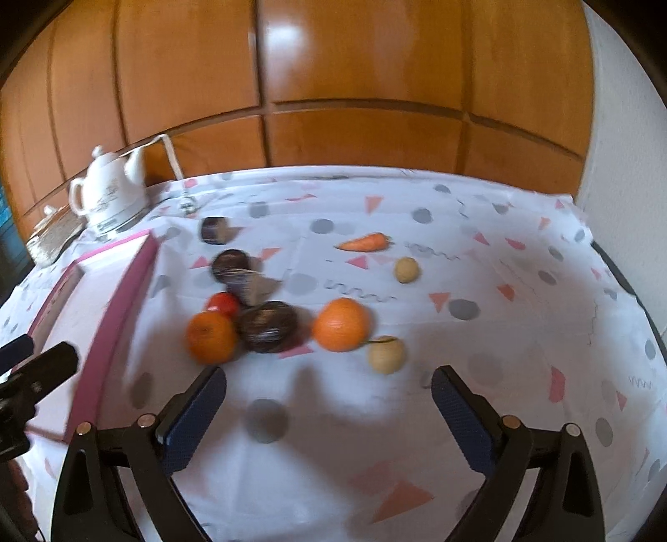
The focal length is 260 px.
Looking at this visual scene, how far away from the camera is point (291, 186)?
1.399ft

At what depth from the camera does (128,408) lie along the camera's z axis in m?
0.138

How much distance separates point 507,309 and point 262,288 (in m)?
0.244

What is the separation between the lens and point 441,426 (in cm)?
13.7

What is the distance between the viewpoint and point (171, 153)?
34.8 centimetres

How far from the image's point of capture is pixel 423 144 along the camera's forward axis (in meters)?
0.412

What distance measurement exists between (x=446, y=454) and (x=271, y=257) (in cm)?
25.5

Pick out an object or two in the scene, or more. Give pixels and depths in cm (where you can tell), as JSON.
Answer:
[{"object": "small yellowish fruit", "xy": [407, 270], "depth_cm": 23.9}, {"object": "dark round fruit", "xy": [268, 326], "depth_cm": 17.7}, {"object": "white wall", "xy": [625, 138]}, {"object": "carrot", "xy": [365, 242], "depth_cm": 28.5}, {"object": "pale round fruit", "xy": [387, 353], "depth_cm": 16.7}, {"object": "red tomato", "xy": [224, 303], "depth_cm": 19.8}]

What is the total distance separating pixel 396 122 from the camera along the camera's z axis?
15.44 inches

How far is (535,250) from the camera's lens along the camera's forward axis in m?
0.289

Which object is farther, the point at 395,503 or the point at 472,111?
the point at 472,111

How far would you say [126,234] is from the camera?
1.129 ft

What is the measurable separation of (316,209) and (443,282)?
0.201 meters

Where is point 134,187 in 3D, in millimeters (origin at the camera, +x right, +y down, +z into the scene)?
(-394, -209, 380)

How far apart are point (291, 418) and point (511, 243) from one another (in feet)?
1.195

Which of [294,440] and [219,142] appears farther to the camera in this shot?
[219,142]

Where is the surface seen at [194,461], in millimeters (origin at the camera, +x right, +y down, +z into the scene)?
(-84, 107, 118)

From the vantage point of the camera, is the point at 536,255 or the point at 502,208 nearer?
the point at 536,255
